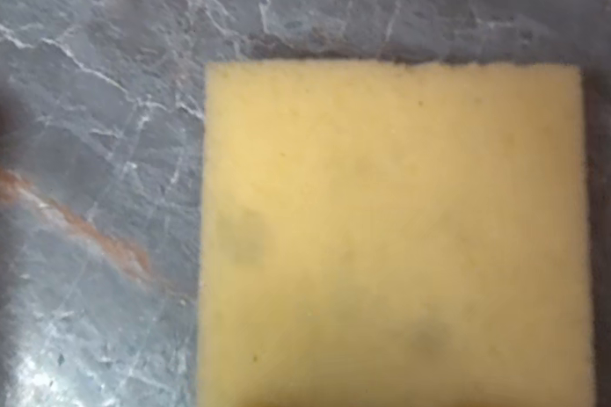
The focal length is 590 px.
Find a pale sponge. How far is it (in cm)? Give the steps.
Position in the image: (390, 240)
Edge pixels: (197, 377), (594, 358)
Size in pixels = √((594 - 197)² + (377 - 358)²) = 397 px
Actual size ≈ 6.7 cm
Depth = focal length · actual size / size in pixels = 590 · 6.7 / 397 = 10.0 cm
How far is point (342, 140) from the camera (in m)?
0.104
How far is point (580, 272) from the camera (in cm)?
10.1
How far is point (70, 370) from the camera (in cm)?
12.3
